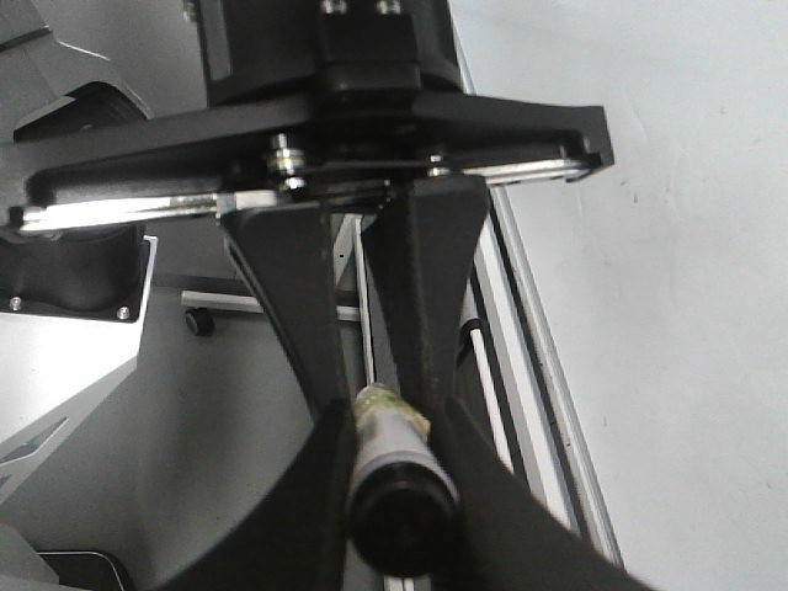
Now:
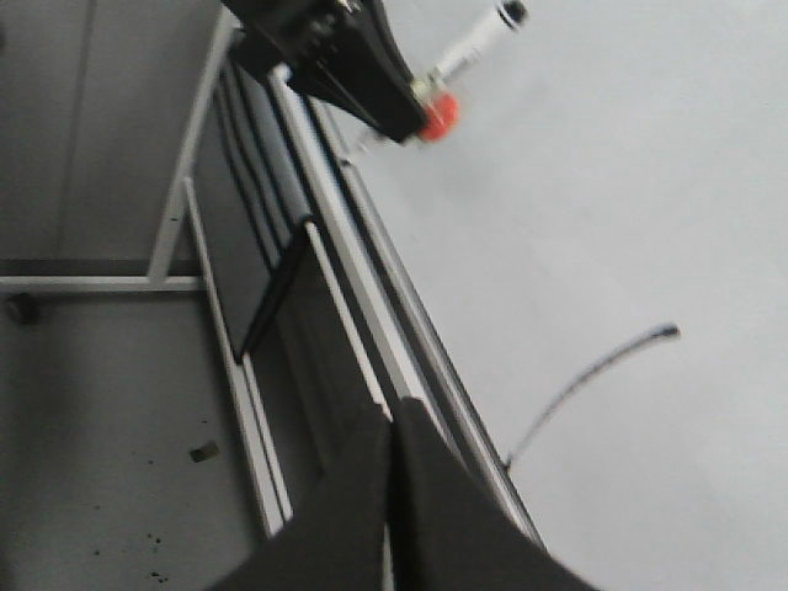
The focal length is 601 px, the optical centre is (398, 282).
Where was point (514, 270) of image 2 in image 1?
[754, 551]
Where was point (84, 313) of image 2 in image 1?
[251, 330]
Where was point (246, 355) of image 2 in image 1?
hidden
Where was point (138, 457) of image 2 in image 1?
hidden
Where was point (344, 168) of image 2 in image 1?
[523, 290]
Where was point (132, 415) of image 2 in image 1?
[280, 441]
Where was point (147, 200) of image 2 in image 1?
hidden
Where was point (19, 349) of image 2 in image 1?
[191, 360]
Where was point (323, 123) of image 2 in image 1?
[505, 228]
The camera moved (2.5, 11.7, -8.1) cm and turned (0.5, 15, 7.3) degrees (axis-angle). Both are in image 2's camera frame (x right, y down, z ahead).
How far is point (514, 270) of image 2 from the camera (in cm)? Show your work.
Match in image 1: (754, 551)
Lens distortion: small
Without the rotation = (754, 551) rotated by (-0.5, -15, -7.3) degrees = (594, 494)
Shift in y = 494 − 270 = 224 px
Pixels from centre = 494 − 282 = 212 px
Depth = (focal length × move down − pixels from centre × move ahead) ÷ shift = (601 × 11.7 − 212 × (-8.1)) ÷ 224 = (7031.7 − (-1717.2)) ÷ 224 = 8748.9 ÷ 224 = 39.1 cm
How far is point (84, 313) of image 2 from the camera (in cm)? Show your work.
Match in image 1: (251, 330)
Lens distortion: small
Without the rotation = (251, 330) rotated by (-0.5, -15, -7.3) degrees = (77, 372)
Shift in y = 372 − 313 = 59 px
Pixels from centre = 372 − 282 = 90 px
Depth = (focal length × move down − pixels from centre × move ahead) ÷ shift = (601 × 11.7 − 90 × (-8.1)) ÷ 59 = (7031.7 − (-729)) ÷ 59 = 7760.7 ÷ 59 = 131.5 cm
